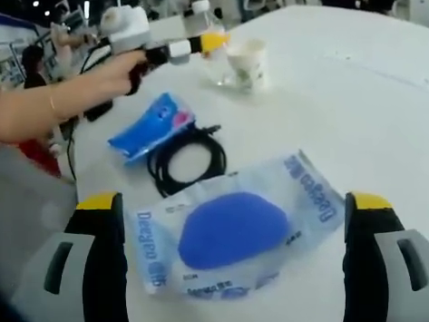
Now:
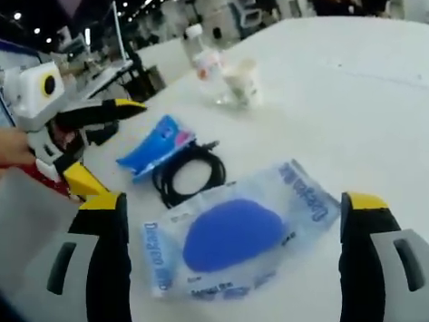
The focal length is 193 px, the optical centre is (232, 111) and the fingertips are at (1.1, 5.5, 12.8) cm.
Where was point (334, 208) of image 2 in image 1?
[342, 209]
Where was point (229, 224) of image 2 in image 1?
[229, 218]
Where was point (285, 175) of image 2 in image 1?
[291, 168]
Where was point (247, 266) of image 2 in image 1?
[247, 265]
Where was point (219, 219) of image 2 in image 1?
[220, 213]
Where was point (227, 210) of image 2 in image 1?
[228, 203]
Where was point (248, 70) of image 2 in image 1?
[255, 51]
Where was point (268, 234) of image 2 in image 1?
[272, 232]
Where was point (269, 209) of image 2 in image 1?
[274, 204]
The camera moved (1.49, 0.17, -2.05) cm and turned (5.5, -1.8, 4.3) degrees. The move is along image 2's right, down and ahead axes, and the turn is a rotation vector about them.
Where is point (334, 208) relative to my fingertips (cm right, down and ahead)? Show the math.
Match in image 1: (342, 209)
Lens distortion: too large to triangulate
Depth by eye ~ 13.9 cm
Right of the camera ~ 9.2 cm
Down from the camera ~ 8.7 cm
Offset = (right, down, depth) - fingertips = (9.2, 8.7, 13.9) - (1.1, 5.5, 12.8) = (8.1, 3.2, 1.1) cm
Between the fingers? no
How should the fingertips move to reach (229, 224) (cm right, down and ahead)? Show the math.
Match in image 1: (229, 218)
Lens distortion: too large to triangulate
Depth by eye ~ 17.9 cm
Right of the camera ~ -0.4 cm
Down from the camera ~ 11.9 cm
Offset = (right, down, depth) - fingertips = (-0.4, 11.9, 17.9) - (1.1, 5.5, 12.8) = (-1.5, 6.4, 5.1) cm
Between the fingers? no
